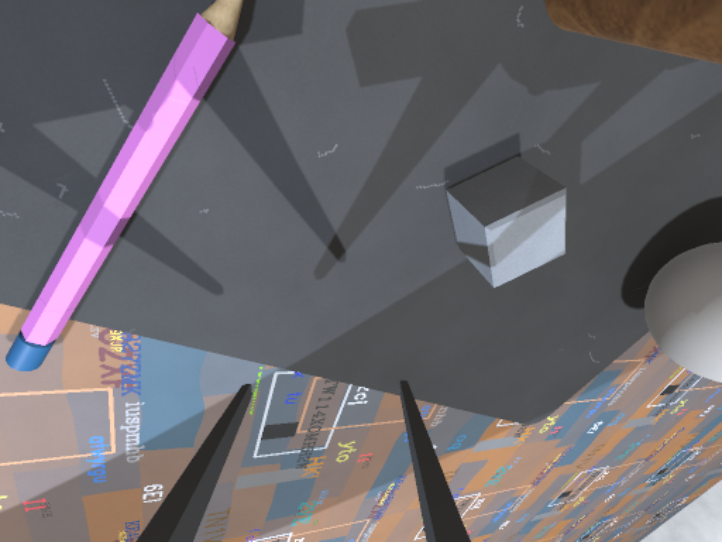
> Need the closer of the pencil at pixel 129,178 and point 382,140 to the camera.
The nearer to the camera, of the pencil at pixel 129,178 and point 382,140, is the pencil at pixel 129,178.
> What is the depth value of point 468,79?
Point 468,79 has a depth from the camera of 124 mm.
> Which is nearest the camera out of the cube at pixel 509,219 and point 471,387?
Between the cube at pixel 509,219 and point 471,387, the one closer to the camera is the cube at pixel 509,219.
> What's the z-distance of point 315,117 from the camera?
The distance from the camera to point 315,117 comes out to 117 mm.
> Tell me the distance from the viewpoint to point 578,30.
Point 578,30 sits 115 mm from the camera.
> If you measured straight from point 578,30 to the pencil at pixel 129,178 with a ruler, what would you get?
Measured point to point, point 578,30 and the pencil at pixel 129,178 are 127 mm apart.
